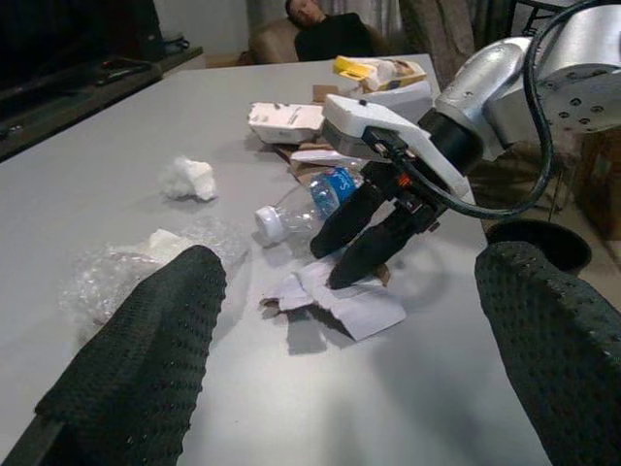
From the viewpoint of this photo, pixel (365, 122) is 21.7 centimeters away.
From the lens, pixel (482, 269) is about 9.7 centimeters away.
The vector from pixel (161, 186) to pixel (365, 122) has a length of 31.0 centimeters.
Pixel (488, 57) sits 25.4 centimeters from the camera.
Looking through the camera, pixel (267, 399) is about 23.2 centimeters away.
